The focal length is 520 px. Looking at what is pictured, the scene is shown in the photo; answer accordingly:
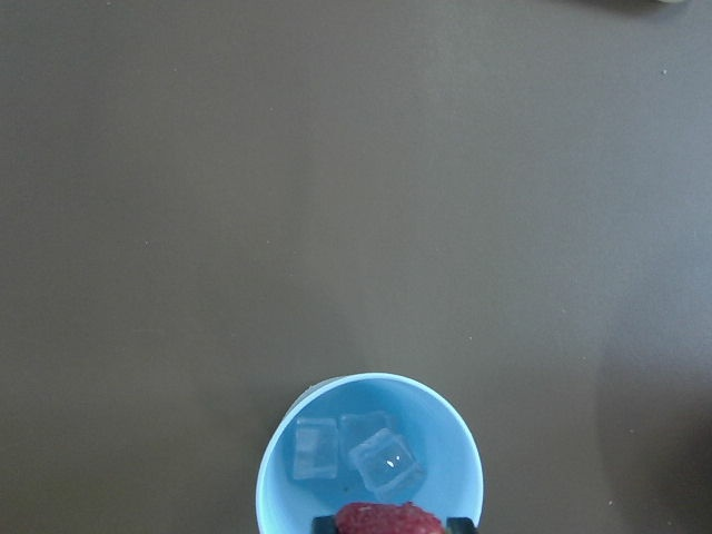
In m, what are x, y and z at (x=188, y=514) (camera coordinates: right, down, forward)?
(-0.077, 0.112, 0.236)

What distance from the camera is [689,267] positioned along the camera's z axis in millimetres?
295

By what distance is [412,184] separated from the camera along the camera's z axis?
271mm

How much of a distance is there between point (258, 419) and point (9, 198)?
0.15m

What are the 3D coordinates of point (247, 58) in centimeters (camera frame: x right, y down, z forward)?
(-5.5, -10.8, 26.3)

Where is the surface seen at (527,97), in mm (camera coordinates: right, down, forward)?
(95, -96, 288)

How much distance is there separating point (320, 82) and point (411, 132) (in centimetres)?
5.4

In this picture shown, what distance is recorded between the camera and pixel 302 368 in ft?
0.83

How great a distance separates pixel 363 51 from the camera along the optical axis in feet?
0.90

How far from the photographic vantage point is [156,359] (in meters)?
0.24

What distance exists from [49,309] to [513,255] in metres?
0.23

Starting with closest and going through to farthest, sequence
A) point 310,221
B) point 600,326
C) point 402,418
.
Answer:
point 402,418 → point 310,221 → point 600,326

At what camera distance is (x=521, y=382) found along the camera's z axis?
0.27 m

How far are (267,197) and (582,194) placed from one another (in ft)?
0.57

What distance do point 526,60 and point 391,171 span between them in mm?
104

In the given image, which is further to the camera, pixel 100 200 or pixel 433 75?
pixel 433 75

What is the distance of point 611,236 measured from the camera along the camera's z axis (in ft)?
0.94

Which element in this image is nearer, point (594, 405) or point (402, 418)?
point (402, 418)

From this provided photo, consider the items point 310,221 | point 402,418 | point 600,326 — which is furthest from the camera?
point 600,326

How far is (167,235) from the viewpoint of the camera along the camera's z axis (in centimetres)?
24.8

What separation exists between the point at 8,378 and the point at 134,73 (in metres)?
0.15

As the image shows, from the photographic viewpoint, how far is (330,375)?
0.832ft

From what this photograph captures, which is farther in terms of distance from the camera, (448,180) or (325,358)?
(448,180)
